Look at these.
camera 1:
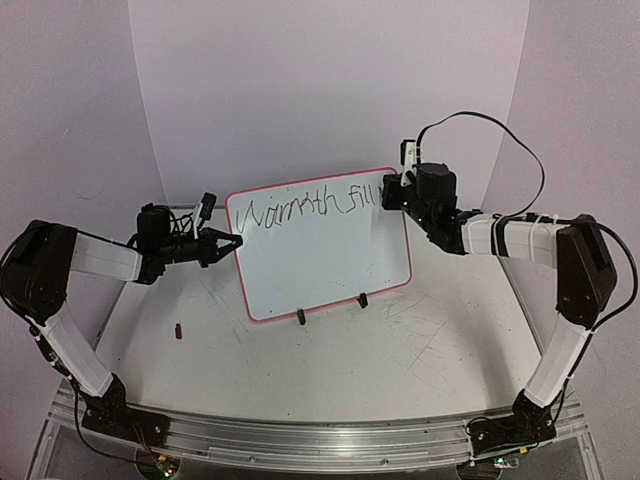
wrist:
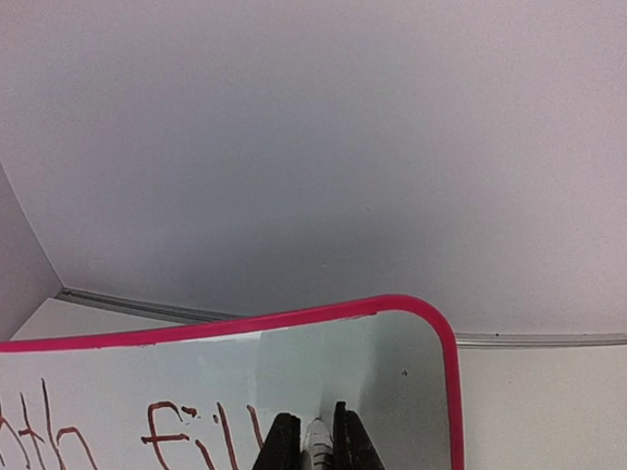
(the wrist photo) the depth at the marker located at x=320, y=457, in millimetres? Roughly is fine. 75
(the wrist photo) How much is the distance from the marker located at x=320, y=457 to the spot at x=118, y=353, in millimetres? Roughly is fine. 110
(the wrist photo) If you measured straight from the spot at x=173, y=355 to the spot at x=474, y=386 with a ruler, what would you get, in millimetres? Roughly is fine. 358
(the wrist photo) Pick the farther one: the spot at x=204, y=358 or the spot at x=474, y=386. spot at x=474, y=386
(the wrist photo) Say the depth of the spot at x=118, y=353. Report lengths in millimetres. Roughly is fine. 143
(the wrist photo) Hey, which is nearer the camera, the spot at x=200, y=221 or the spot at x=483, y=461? spot at x=483, y=461
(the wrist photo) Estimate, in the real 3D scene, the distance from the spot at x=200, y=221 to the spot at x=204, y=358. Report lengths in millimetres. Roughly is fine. 370
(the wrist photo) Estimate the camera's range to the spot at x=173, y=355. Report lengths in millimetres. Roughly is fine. 141
